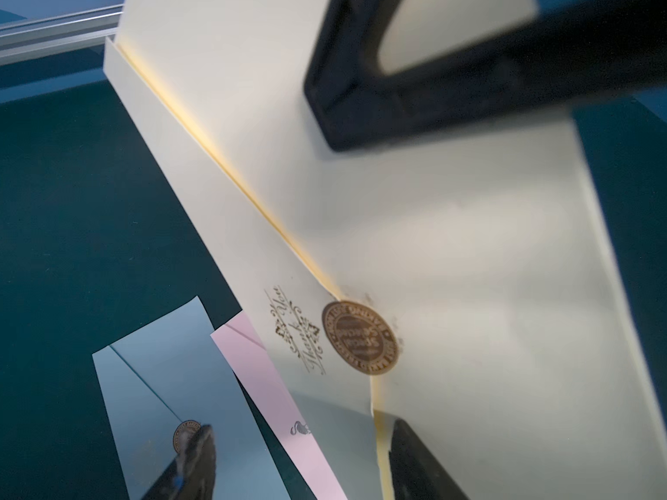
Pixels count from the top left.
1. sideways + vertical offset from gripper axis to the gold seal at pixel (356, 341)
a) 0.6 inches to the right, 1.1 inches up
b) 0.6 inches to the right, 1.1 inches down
a
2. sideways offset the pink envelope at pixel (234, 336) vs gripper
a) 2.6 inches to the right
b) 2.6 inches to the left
b
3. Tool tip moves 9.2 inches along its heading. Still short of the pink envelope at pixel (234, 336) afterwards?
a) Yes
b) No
b
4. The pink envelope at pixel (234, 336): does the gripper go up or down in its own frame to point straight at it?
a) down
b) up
a
